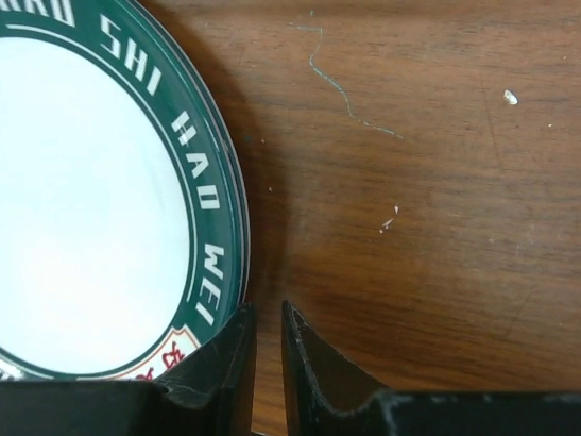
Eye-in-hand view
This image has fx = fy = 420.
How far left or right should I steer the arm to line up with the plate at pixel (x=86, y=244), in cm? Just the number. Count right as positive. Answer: -8.1
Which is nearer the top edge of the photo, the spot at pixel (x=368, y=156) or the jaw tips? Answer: the spot at pixel (x=368, y=156)
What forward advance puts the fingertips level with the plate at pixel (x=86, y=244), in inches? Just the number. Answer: 1.7
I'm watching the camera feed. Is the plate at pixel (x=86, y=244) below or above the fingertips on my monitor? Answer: above
